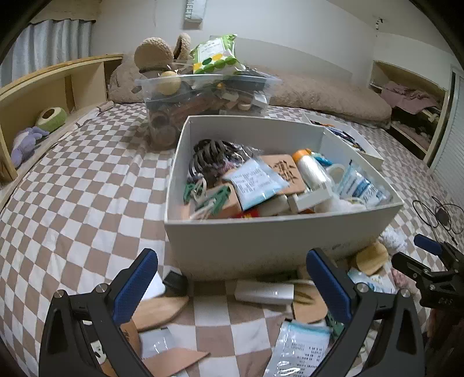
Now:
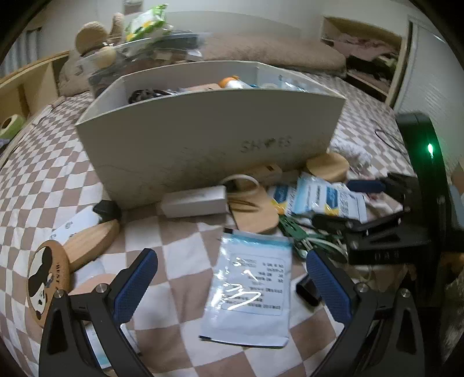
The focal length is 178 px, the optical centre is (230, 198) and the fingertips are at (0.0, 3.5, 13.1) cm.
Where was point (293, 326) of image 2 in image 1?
out of view
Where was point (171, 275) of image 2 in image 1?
[238, 351]
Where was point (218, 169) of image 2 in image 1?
[288, 264]
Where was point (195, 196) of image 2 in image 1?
[267, 291]
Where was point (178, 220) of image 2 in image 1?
[245, 304]
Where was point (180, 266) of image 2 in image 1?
[246, 344]
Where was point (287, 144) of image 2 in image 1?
[347, 245]
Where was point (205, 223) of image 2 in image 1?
[269, 310]
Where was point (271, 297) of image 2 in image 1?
[309, 370]
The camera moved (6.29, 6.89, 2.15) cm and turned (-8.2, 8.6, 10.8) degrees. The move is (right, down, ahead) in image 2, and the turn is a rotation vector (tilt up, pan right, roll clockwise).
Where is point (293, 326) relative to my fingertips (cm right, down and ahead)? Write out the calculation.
Match in image 1: out of view, so can't triangulate
Depth by eye: about 11.1 cm
Right of the camera: about 5.2 cm
Down from the camera: about 10.5 cm
From the fingertips = (right, down, depth) - fingertips = (5.2, 10.5, 11.1) - (0.0, 3.5, 13.1) = (5.2, 7.0, -2.0) cm
Would the fingertips close on that exact spot? no
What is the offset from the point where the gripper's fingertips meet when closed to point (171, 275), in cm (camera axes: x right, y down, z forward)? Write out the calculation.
Match in image 1: (238, 351)
Lens distortion: too large to triangulate
Depth by eye: about 13.6 cm
Right of the camera: about -5.0 cm
Down from the camera: about 6.5 cm
From the fingertips = (right, down, depth) - fingertips = (-5.0, 6.5, 13.6) - (0.0, 3.5, 13.1) = (-5.0, 3.0, 0.5) cm
Would the fingertips close on that exact spot? no
